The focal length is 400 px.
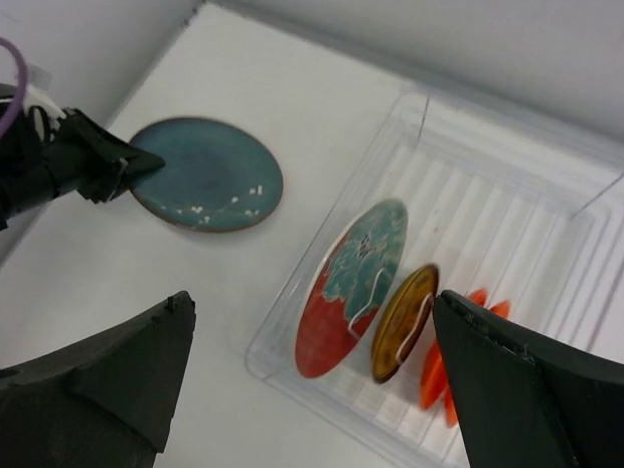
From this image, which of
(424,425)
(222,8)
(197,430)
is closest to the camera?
(424,425)

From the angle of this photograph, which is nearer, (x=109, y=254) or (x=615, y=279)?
(x=615, y=279)

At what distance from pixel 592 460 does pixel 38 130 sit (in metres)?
0.465

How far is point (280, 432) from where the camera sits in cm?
50.1

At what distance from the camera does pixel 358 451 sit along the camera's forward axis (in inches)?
19.00

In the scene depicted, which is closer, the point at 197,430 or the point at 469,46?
the point at 197,430

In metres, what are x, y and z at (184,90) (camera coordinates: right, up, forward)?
(-0.217, 0.246, 0.677)

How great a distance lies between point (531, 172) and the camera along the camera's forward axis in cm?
55.3

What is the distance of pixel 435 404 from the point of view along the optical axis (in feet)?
1.598

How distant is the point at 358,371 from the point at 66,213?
0.518m

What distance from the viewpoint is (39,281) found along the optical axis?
0.609m

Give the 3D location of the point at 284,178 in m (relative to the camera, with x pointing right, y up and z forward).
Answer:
(-0.042, 0.084, 0.604)

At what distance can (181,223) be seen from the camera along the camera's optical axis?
1.744 ft

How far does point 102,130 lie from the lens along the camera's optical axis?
17.97 inches

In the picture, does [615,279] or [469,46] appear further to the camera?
[469,46]

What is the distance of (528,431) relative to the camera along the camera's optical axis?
82mm

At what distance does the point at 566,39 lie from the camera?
0.483m

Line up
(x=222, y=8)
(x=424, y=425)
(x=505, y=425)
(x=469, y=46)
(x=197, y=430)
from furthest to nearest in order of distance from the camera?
(x=222, y=8)
(x=469, y=46)
(x=197, y=430)
(x=424, y=425)
(x=505, y=425)

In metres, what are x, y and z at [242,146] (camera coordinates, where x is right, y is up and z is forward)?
(-0.107, 0.134, 0.607)

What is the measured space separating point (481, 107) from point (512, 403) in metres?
0.594

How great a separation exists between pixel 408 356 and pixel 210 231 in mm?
312

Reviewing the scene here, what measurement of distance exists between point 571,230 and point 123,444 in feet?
1.919

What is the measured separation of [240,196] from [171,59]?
0.315 m
